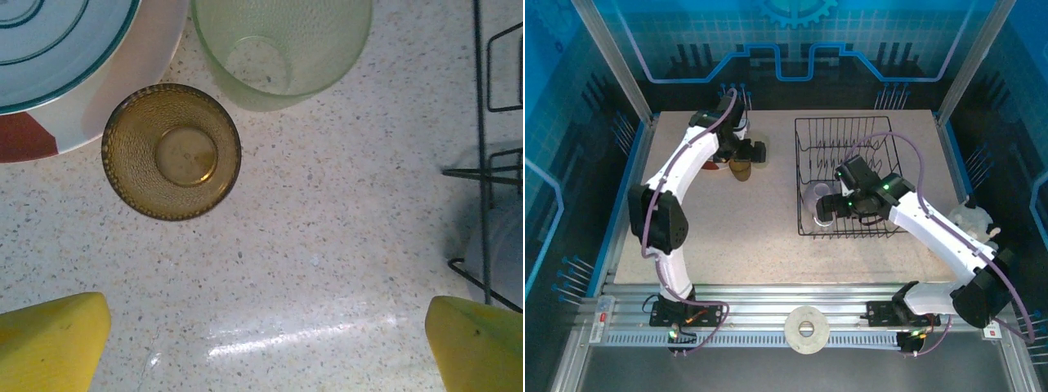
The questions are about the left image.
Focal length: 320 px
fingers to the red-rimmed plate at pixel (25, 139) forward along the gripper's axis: 13cm
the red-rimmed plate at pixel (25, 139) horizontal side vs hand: Left
